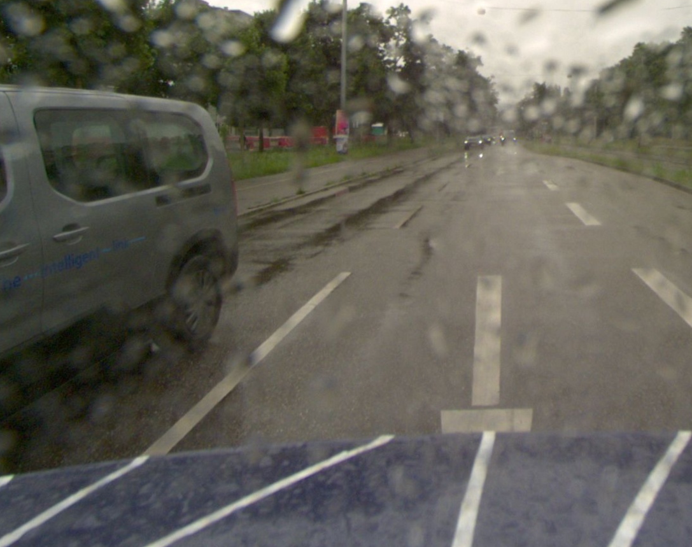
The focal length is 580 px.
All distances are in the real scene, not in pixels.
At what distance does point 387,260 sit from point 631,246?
3.38 m

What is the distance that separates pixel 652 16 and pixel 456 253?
95.7ft

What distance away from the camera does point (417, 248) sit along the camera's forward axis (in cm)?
840

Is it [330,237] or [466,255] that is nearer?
[466,255]

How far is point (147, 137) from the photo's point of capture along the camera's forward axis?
416 centimetres

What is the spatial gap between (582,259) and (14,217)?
5.87 meters

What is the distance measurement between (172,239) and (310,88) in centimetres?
4063

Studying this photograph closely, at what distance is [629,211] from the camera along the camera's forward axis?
10743 millimetres

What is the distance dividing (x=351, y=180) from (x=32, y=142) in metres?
16.6

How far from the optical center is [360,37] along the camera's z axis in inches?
1827

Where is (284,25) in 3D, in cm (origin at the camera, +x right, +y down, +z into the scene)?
(-427, -1716, 4025)

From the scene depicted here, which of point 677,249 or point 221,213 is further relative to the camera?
point 677,249

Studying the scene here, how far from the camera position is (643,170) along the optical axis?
18065 mm

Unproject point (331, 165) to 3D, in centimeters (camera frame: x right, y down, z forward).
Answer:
(-55, -521, 2885)

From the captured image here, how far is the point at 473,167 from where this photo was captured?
26841 millimetres

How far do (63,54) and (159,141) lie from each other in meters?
9.64

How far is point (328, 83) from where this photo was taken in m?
50.2

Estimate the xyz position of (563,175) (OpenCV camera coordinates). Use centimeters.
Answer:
(793, -338, 1997)

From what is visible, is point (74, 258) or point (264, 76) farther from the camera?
point (264, 76)

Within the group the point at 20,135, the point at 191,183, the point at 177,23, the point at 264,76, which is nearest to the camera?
the point at 20,135

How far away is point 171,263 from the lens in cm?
432

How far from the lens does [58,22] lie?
41.2 feet

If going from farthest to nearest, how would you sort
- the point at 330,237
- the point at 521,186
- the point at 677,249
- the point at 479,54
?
the point at 479,54 → the point at 521,186 → the point at 330,237 → the point at 677,249
